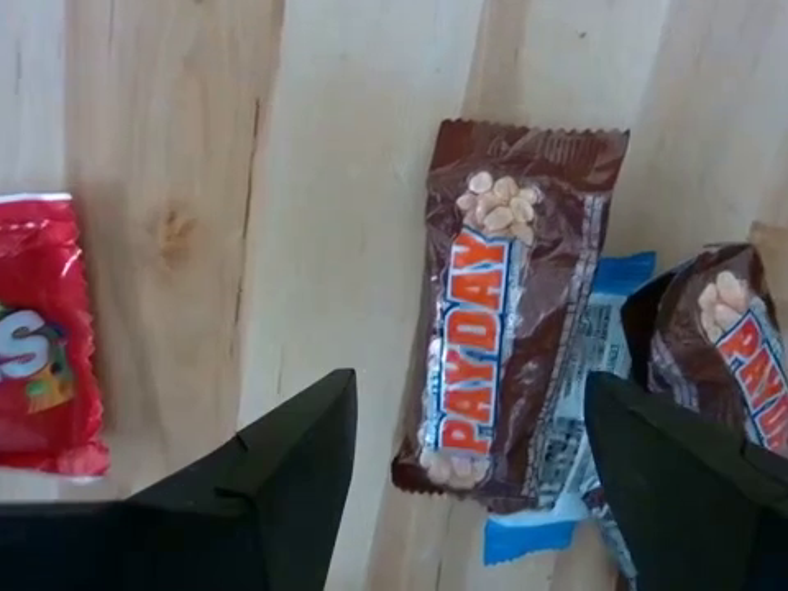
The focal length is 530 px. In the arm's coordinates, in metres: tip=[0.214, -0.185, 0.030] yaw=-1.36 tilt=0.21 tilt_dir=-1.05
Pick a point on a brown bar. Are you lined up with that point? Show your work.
Brown bar: at (508, 312)
Spot straight below the gripper: (449, 355)
Gap right in the picture: about 0.013 m
Gap up in the picture: about 0.010 m
Picture right, in the arm's axes = (cos(yaw), sin(yaw)) = (cos(-1.36), sin(-1.36)) = (0.209, -0.978)
Picture up, in the arm's axes = (-sin(yaw), cos(yaw)) = (0.978, 0.209)
Move = gap right * picture right + gap up * picture up = 0.013 * (0.209, -0.978) + 0.010 * (0.978, 0.209) = (0.012, -0.011) m
Target = tip + move = (0.214, -0.185) + (0.012, -0.011) = (0.226, -0.196) m
Distance to move = sqrt(0.012^2 + (-0.011)^2) = 0.016 m
Lined up (within 0.02 m)? 0.016 < 0.02, so yes
